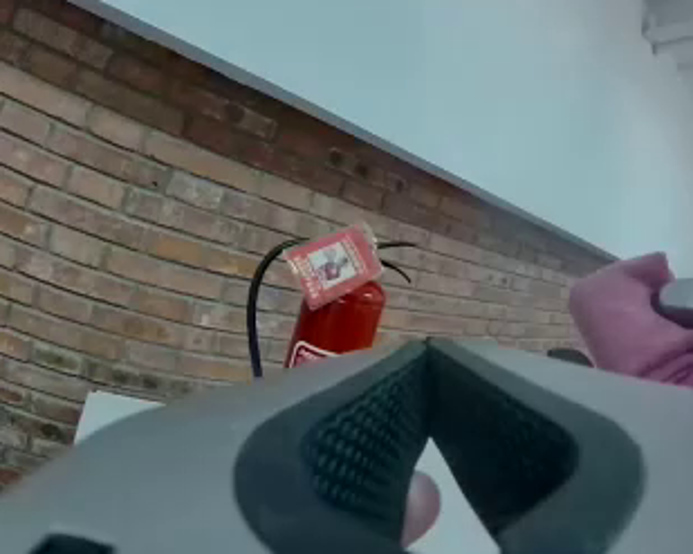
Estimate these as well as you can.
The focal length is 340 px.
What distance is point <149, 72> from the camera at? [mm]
about 565 millimeters
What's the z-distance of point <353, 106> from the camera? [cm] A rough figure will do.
about 61 centimeters
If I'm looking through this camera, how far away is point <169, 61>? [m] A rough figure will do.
about 0.57 meters
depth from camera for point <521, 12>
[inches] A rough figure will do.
about 28 inches
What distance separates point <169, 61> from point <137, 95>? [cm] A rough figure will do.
about 9 centimeters
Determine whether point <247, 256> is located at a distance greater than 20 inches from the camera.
yep
